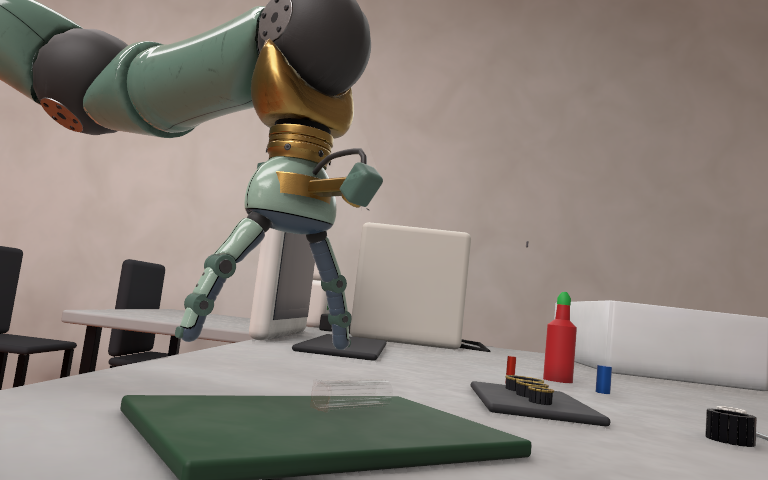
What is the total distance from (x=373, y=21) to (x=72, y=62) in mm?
3604

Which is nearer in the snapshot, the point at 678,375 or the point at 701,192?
the point at 678,375

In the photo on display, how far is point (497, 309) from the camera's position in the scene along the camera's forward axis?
353.0 cm

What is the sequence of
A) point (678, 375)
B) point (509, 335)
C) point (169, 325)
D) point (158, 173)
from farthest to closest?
point (158, 173) > point (509, 335) > point (169, 325) > point (678, 375)

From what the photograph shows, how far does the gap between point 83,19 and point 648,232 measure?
157.46 inches

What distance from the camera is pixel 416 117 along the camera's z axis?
3.699 meters

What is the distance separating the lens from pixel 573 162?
361.6 cm

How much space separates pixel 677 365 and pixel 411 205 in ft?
7.344

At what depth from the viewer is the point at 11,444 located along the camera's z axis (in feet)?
1.214

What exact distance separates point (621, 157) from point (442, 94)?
3.963 ft

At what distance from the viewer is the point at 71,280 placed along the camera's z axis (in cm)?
367.6

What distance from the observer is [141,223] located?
370.0 centimetres

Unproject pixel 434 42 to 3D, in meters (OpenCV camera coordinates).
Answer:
(0.334, -1.305, 3.753)

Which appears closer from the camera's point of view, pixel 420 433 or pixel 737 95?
pixel 420 433

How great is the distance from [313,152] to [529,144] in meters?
3.509

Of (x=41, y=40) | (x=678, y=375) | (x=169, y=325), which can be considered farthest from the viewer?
(x=169, y=325)

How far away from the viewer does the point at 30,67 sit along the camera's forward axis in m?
0.451

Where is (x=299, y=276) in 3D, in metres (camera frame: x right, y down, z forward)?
(-0.240, 0.104, 1.615)

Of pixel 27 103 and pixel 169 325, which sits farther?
pixel 27 103

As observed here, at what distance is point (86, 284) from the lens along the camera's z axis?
12.037ft

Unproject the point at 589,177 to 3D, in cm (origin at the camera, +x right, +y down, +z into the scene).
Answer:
(130.2, -39.6, 360.0)

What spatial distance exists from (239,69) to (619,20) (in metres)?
3.967

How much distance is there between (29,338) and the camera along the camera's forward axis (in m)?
3.154
